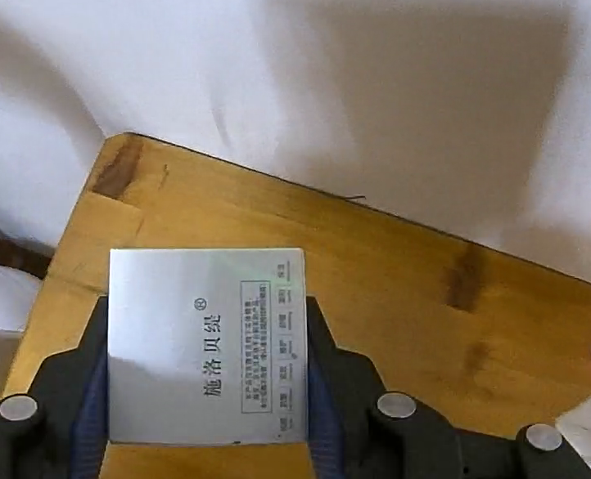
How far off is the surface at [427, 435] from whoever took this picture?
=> 7.9 centimetres
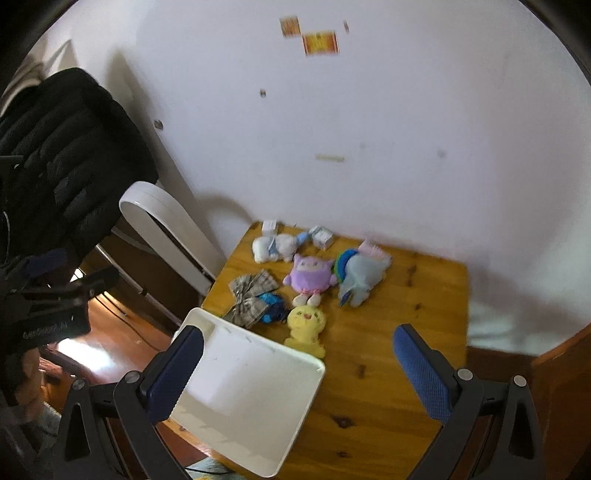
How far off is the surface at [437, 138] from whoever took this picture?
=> 32.0 centimetres
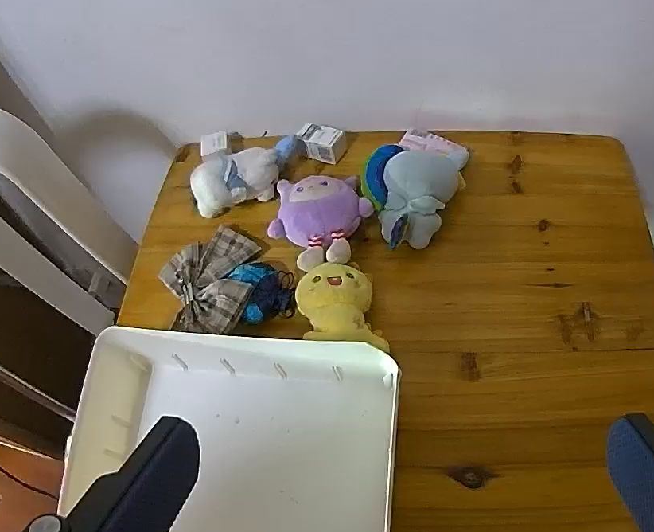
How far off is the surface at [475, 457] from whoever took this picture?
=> 42.3 centimetres
